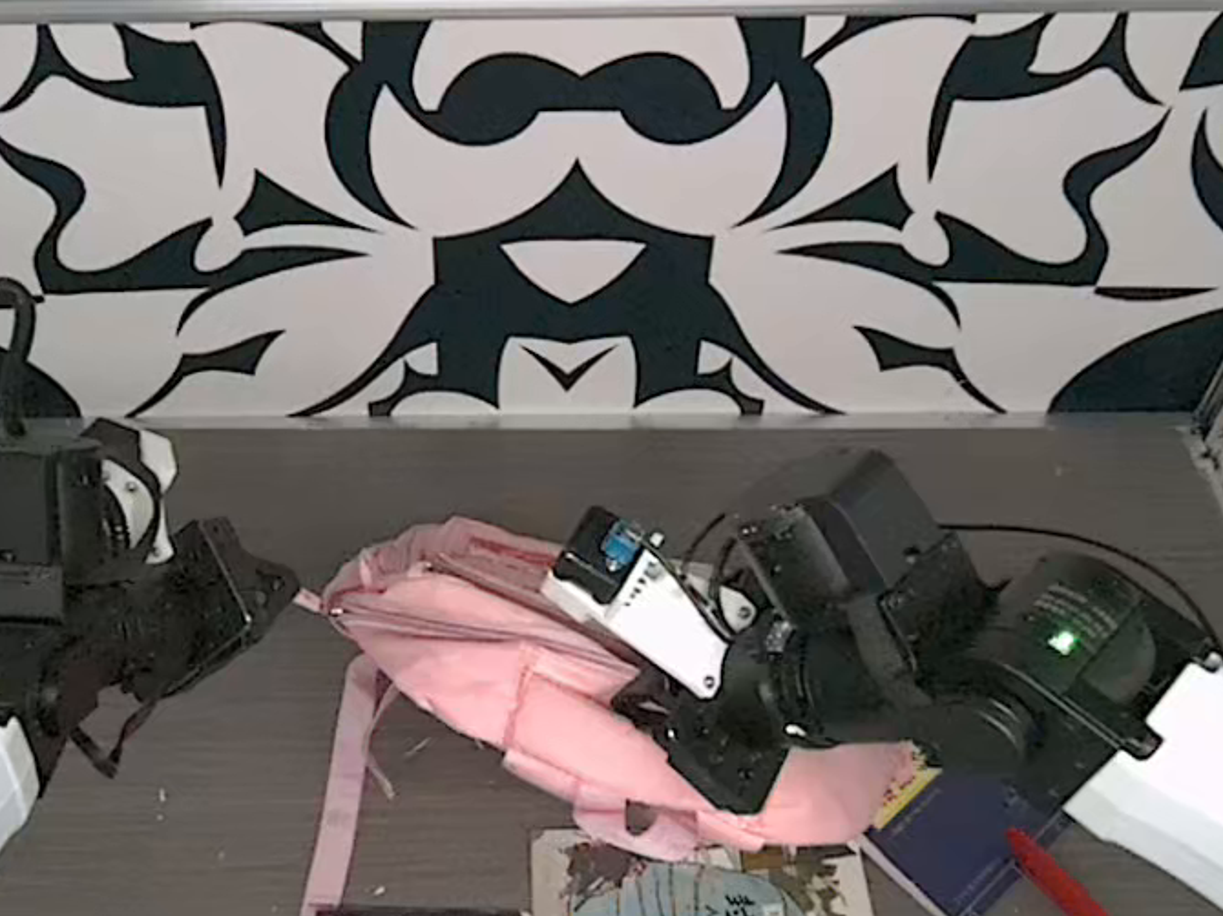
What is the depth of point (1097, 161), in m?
1.09
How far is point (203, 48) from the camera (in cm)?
101.7
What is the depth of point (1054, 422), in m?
1.29
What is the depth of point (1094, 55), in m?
1.03
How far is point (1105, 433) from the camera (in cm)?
126.0
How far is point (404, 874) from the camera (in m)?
0.97
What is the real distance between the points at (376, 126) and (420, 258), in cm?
12.5
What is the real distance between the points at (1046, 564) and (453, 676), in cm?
32.0
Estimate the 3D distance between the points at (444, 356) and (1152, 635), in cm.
82.6
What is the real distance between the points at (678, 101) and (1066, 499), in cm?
50.1
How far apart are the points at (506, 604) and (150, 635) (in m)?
0.18
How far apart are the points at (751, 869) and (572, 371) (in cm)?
49.7
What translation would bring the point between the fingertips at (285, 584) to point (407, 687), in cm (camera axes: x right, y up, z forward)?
7.9, -5.3, -8.6
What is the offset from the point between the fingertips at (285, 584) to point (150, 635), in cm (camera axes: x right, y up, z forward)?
-4.7, -2.4, -12.9
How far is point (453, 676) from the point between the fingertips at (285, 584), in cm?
15.0
